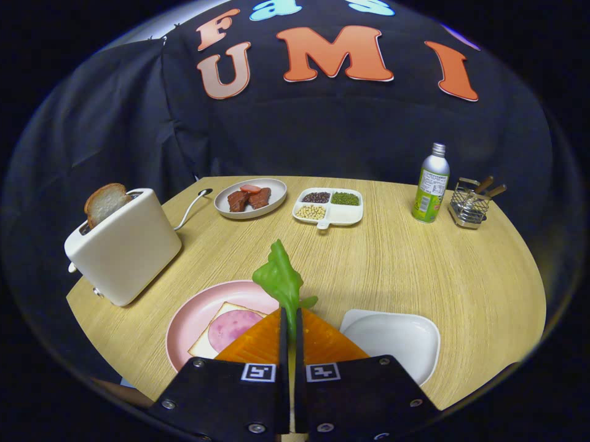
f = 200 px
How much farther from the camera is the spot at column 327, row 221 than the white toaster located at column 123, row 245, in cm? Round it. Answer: 15
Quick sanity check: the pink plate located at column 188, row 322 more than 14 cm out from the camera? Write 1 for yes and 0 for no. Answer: 1
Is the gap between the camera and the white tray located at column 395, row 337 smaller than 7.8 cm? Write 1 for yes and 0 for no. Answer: 0
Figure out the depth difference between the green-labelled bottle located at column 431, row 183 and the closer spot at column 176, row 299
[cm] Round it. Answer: 5
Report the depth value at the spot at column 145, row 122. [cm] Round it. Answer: 74
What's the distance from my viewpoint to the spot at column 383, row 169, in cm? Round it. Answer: 65
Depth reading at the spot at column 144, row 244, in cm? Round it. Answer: 29
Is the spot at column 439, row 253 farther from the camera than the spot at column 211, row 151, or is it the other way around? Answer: spot at column 211, row 151
